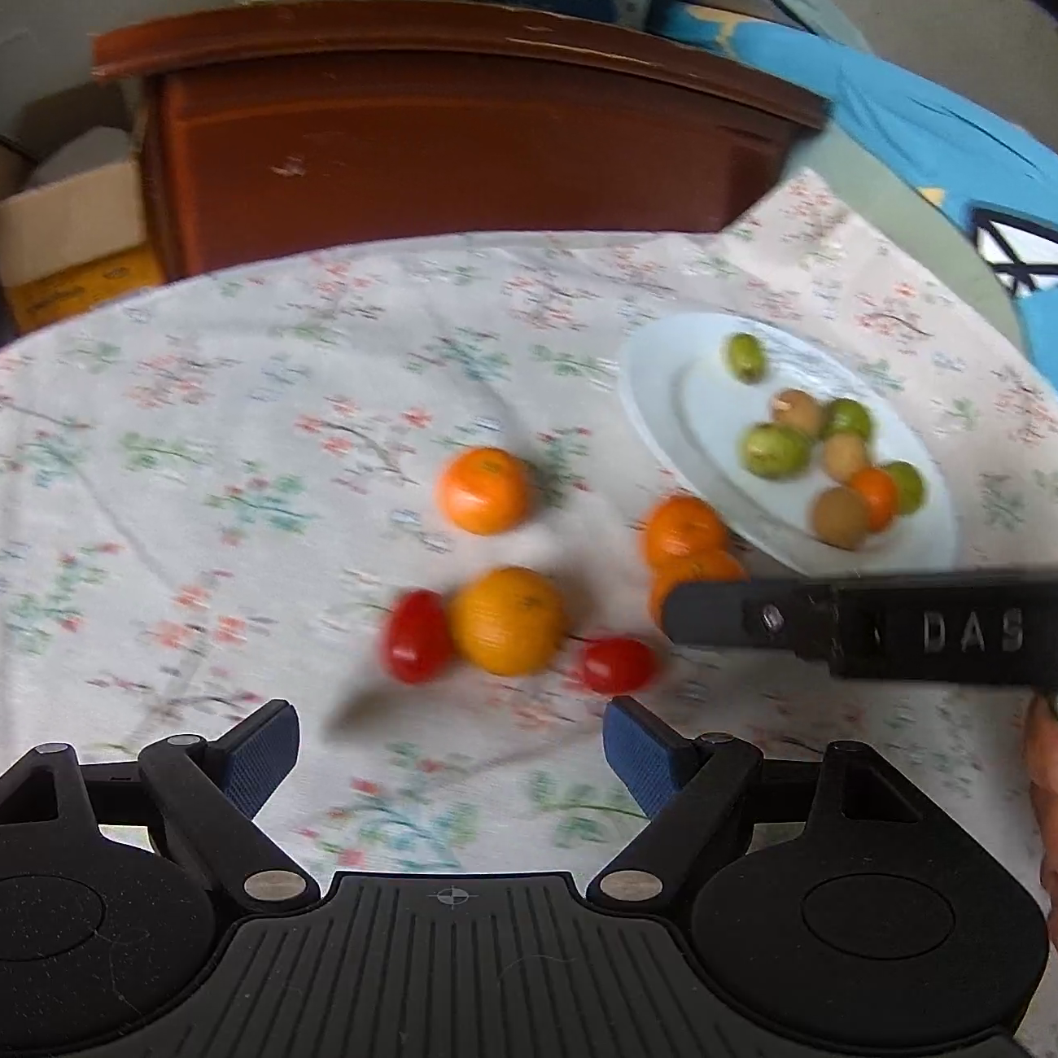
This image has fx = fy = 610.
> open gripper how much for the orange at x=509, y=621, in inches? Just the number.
1.4
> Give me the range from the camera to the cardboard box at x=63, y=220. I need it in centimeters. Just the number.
31.6
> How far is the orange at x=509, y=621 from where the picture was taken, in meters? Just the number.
0.174
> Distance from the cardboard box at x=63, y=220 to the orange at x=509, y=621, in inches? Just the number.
16.5
